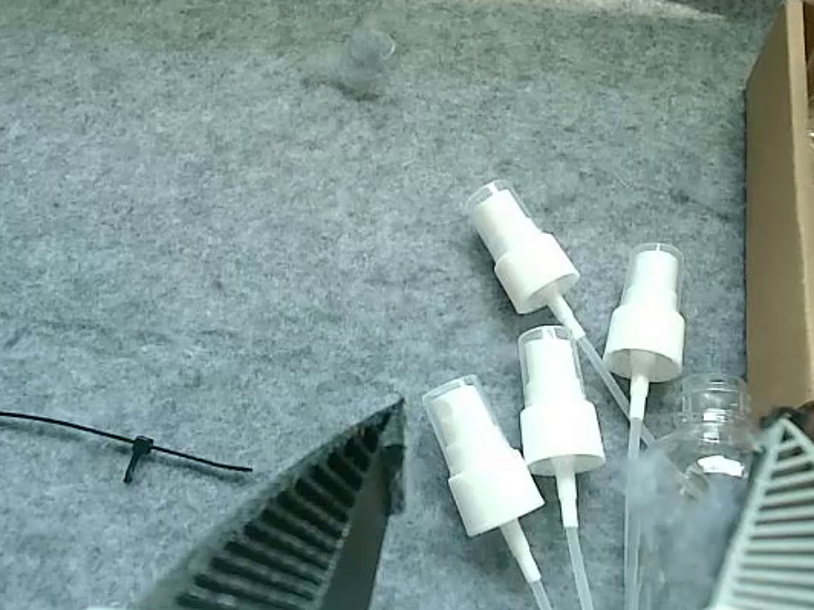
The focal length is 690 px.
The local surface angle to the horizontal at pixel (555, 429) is 11°.
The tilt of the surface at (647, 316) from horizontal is 20°.
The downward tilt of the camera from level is 63°.
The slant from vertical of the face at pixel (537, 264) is 73°.
